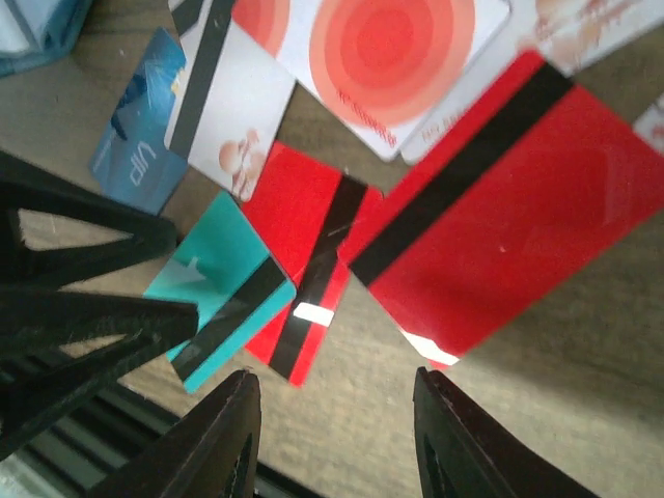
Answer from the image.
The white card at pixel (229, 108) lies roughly 11.8 centimetres from the fingertips.
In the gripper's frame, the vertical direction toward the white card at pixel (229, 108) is up.
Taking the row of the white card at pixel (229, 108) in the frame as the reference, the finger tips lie below it.
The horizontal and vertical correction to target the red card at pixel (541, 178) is 5.7 centimetres right and 4.2 centimetres up.
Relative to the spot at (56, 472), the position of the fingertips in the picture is higher.
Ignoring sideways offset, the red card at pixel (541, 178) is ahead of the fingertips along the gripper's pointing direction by 3.9 centimetres.
